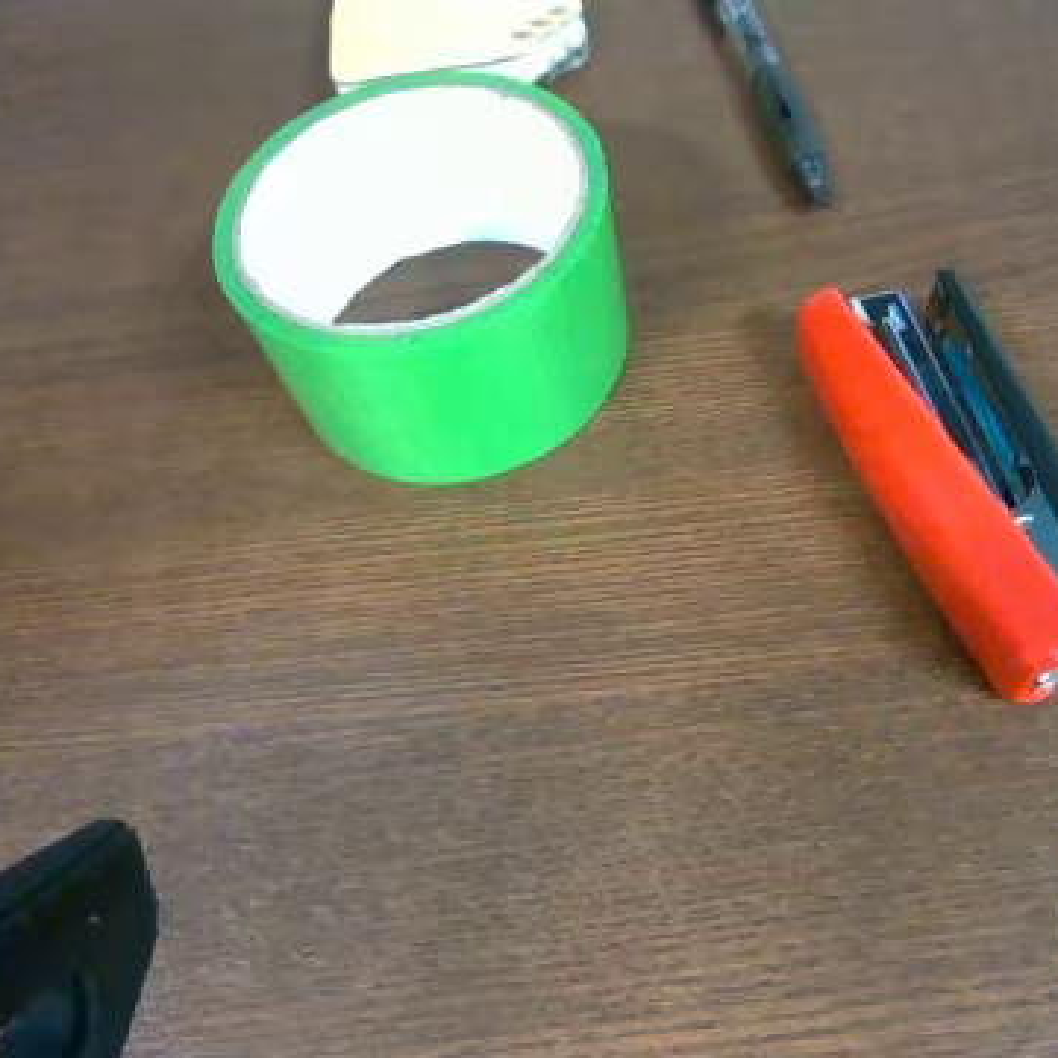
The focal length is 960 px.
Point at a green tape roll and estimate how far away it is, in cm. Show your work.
Pixel: (439, 160)
Opposite edges: (392, 81), (446, 480)
Size in the image = sqrt((446 - 392)^2 + (480 - 81)^2) = 403 px
True size: about 9.7 cm
Distance = focal length * true size / size in the image = 960 * 9.7 / 403 = 23.1 cm
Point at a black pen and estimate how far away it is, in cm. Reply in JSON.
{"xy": [792, 130], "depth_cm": 27.5}
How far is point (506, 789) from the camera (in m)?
0.194
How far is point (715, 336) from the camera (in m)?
0.247
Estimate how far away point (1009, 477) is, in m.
0.202
